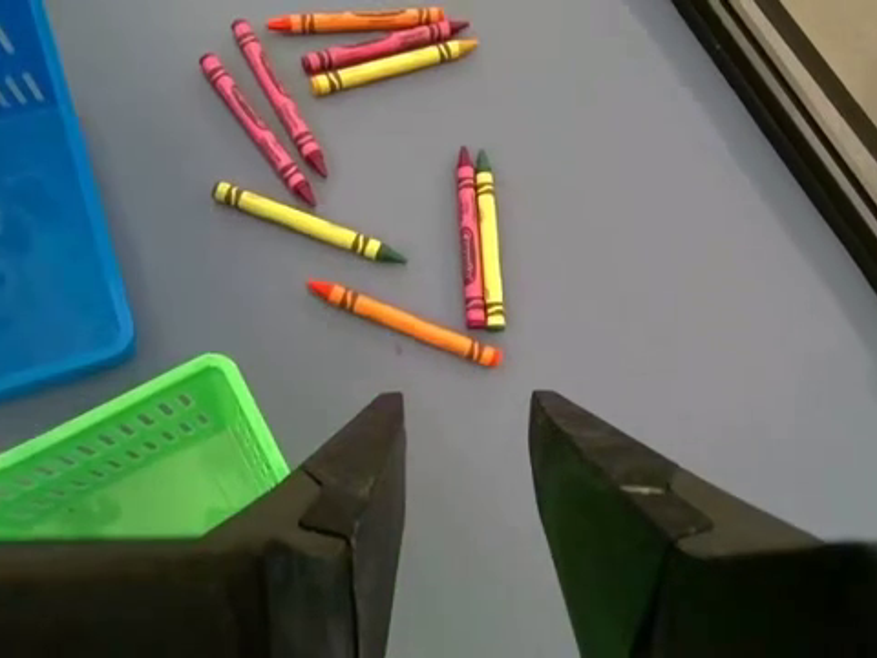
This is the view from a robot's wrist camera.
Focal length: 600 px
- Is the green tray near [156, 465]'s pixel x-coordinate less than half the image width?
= yes
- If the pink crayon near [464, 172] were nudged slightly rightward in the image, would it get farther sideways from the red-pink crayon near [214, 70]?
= yes
